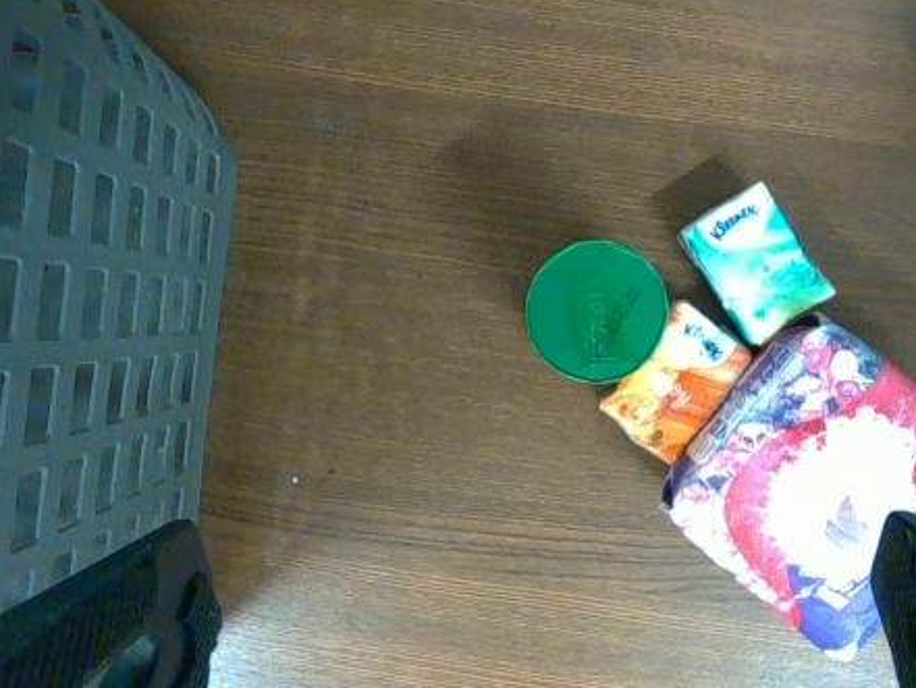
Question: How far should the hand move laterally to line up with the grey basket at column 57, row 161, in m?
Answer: left: 0.175m

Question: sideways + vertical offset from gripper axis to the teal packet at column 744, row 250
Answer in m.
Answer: right: 0.105m; down: 0.055m

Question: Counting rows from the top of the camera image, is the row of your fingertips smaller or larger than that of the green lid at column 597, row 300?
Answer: larger

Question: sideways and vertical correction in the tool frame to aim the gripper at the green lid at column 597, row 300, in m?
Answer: right: 0.023m; down: 0.058m

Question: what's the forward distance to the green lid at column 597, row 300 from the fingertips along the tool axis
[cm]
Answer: approx. 21.0cm

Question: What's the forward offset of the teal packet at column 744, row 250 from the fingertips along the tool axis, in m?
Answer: approx. 0.269m

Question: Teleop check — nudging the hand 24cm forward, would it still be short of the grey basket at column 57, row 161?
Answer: nope

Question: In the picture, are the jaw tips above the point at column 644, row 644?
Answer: yep

